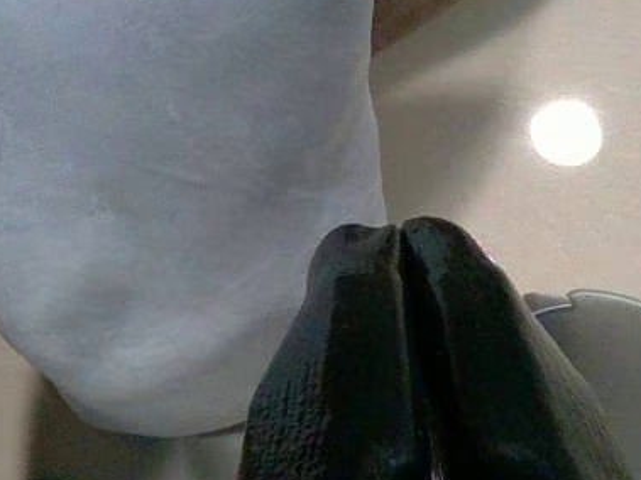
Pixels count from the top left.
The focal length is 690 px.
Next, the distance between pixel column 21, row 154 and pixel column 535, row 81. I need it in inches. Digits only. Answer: 18.0
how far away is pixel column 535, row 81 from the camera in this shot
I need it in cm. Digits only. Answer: 58.0
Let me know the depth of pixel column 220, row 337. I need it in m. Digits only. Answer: 0.340
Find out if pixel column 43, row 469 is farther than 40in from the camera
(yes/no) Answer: No.
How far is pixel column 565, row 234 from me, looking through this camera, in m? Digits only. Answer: 0.538
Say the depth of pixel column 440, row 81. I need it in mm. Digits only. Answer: 596
